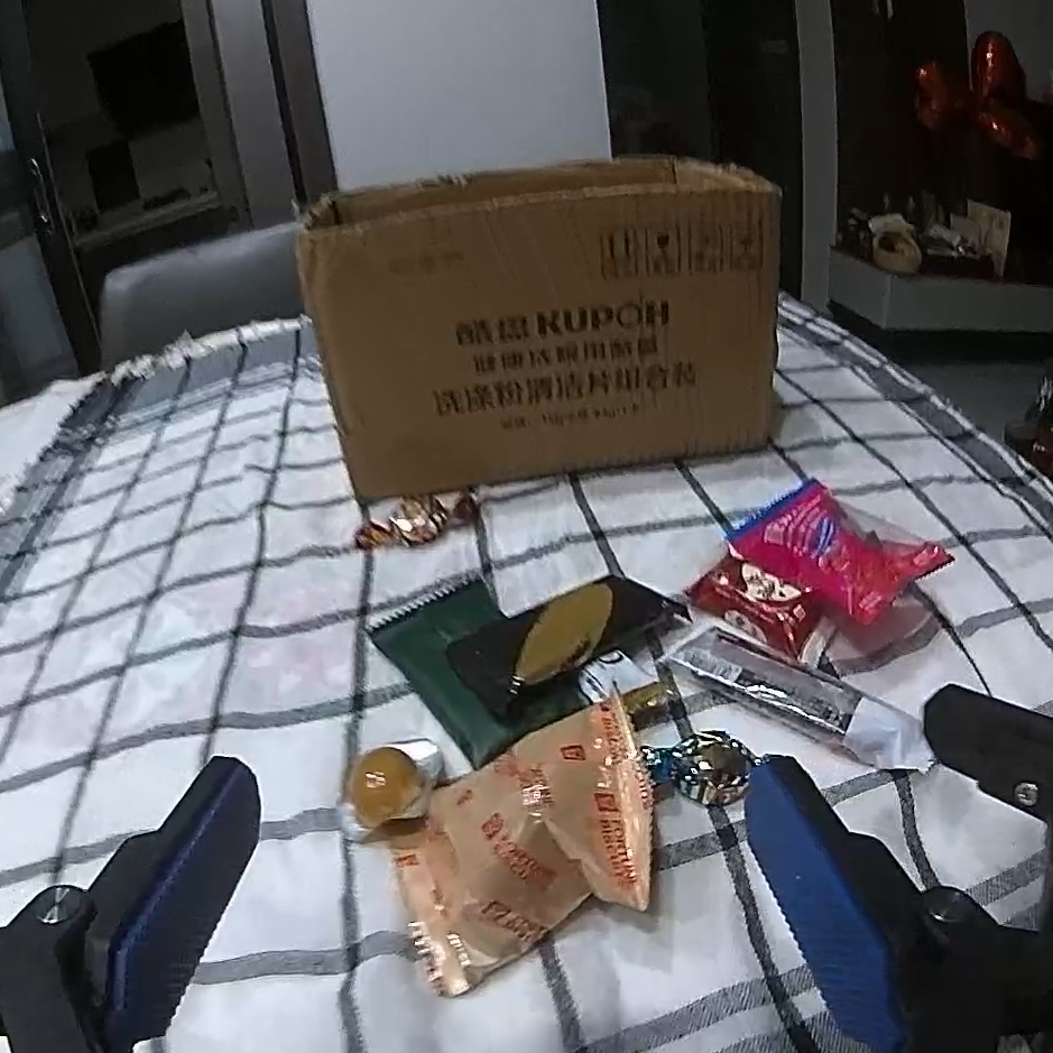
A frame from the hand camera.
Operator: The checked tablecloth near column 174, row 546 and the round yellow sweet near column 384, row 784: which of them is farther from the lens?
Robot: The checked tablecloth is farther.
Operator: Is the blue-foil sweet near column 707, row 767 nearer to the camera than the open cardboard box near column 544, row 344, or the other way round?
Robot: The blue-foil sweet is nearer the lens.
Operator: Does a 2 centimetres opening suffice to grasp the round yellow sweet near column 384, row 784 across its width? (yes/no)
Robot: no
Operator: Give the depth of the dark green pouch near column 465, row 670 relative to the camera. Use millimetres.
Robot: Its depth is about 242 millimetres.
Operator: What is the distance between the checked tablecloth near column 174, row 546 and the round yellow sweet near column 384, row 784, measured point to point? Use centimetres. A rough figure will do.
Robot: I'd say 23 centimetres.
